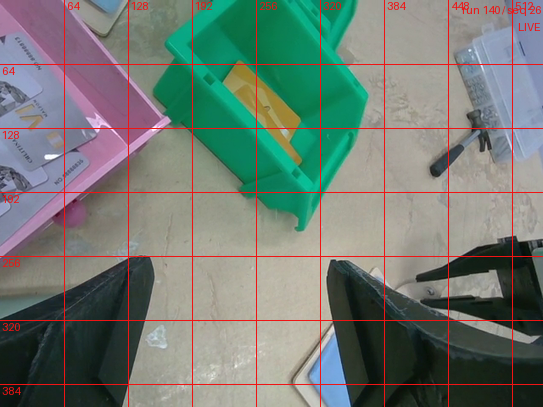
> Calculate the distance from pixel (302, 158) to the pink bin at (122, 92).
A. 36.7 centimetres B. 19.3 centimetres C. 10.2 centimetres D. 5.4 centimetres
B. 19.3 centimetres
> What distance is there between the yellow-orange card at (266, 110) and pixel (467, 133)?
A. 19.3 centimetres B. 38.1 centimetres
B. 38.1 centimetres
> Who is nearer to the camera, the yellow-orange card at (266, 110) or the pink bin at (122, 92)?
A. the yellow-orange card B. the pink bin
B. the pink bin
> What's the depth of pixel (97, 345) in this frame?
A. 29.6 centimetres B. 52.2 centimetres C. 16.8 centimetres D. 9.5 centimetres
D. 9.5 centimetres
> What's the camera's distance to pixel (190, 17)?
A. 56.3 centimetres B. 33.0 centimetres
B. 33.0 centimetres
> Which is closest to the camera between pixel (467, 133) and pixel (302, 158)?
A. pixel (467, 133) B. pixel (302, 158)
B. pixel (302, 158)
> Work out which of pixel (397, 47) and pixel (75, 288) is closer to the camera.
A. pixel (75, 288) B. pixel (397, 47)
A. pixel (75, 288)
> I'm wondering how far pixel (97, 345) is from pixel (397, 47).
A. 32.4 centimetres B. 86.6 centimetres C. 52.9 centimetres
C. 52.9 centimetres
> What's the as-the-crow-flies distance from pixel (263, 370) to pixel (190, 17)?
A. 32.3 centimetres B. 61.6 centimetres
A. 32.3 centimetres
